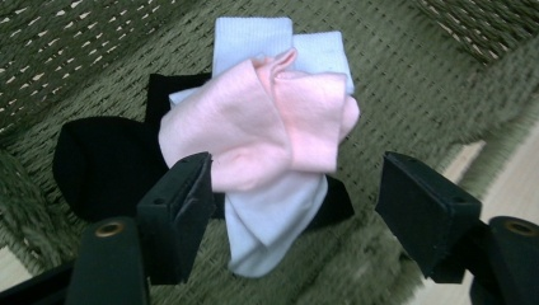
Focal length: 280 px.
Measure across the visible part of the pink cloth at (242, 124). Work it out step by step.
Real size ≈ 14.1 cm
Opposite edges: (161, 143), (355, 100)
Size in the image = √((355 − 161)² + (143 − 100)²) = 199 px
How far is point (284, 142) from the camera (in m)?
0.18
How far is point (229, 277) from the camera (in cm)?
20.8
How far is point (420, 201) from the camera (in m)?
0.08
